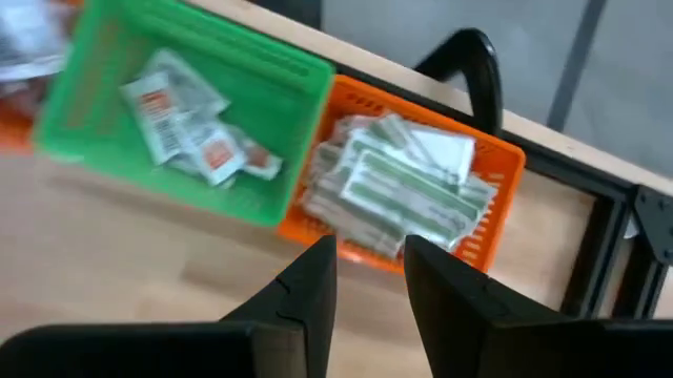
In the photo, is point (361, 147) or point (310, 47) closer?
point (361, 147)

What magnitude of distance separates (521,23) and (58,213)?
1.427 m

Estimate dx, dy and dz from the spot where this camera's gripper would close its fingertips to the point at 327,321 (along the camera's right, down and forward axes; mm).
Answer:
(-14, 14, -27)

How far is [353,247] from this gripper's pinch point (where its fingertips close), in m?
0.130

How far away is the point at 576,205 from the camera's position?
31.5 cm

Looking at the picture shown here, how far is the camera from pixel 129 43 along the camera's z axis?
0.235 meters

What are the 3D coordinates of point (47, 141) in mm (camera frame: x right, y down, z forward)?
(-175, -28, 199)

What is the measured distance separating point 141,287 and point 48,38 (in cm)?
18.0

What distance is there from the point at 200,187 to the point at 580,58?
1.498 meters

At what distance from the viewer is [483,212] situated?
8.61 inches

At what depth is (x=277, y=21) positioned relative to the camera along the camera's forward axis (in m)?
0.271

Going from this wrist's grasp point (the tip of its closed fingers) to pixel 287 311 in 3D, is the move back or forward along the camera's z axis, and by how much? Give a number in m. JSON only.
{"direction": "back", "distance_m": 0.049}

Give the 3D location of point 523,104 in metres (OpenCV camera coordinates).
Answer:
(0.651, -0.307, 1.224)

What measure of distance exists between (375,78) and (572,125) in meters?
1.290

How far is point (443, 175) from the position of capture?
9.01 inches

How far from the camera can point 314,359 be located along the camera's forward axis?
0.222 ft

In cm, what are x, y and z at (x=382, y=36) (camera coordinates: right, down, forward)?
(13.2, -51.5, 114.2)

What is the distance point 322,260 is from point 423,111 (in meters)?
0.174

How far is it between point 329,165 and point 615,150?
1486 millimetres

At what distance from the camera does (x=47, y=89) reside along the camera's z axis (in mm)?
220

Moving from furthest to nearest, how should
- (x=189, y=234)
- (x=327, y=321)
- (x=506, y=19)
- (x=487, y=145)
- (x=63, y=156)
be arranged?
(x=506, y=19)
(x=189, y=234)
(x=487, y=145)
(x=63, y=156)
(x=327, y=321)

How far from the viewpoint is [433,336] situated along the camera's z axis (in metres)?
0.081

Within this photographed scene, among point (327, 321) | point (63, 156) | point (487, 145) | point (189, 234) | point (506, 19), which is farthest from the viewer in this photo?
point (506, 19)

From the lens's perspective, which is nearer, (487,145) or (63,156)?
(63,156)

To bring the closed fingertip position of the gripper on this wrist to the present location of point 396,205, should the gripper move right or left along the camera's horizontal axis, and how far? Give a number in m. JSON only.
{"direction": "right", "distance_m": 0.025}

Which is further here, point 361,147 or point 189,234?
point 189,234

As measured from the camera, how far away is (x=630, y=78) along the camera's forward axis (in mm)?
1288
